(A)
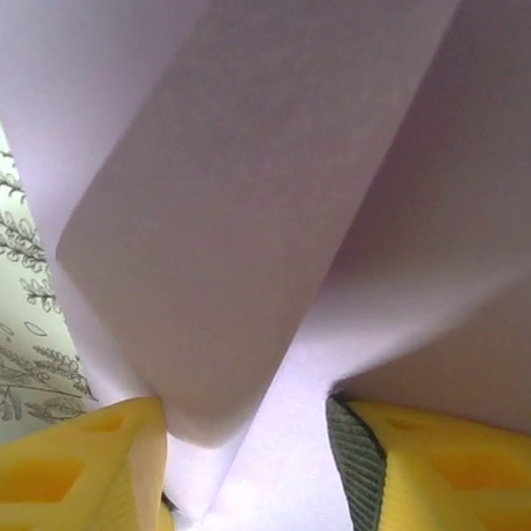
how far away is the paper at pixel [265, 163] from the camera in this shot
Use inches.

2.8

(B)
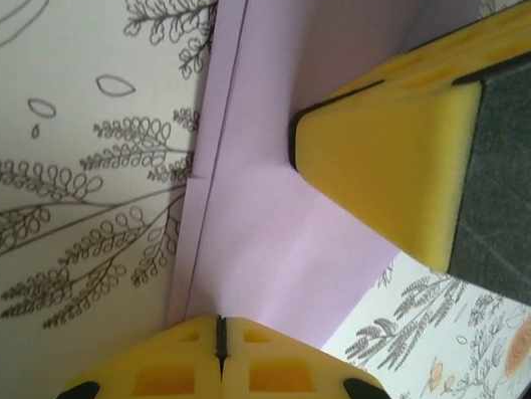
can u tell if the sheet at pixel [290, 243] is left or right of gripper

right

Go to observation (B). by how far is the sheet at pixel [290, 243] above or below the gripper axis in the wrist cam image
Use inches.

up by 0.6

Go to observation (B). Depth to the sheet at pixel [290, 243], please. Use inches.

4.0

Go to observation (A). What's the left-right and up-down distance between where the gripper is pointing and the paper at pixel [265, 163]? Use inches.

right by 0.0 and up by 1.9

